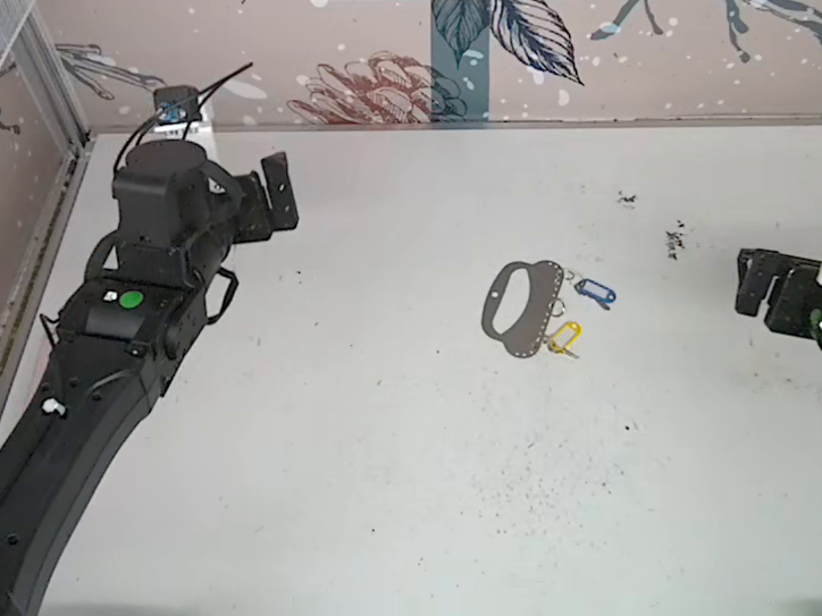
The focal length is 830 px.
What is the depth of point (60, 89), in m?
1.232
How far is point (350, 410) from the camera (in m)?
0.979
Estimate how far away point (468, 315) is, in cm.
103.5
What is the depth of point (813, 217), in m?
1.141
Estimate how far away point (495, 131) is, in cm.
128.7
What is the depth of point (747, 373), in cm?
97.7
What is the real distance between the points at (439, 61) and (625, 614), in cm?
76.1
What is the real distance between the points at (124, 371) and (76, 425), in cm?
4.4
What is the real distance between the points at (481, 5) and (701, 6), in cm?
30.2
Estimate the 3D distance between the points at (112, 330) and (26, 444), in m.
0.092
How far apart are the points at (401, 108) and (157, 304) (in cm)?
76.0
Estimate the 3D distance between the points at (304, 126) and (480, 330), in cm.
46.3
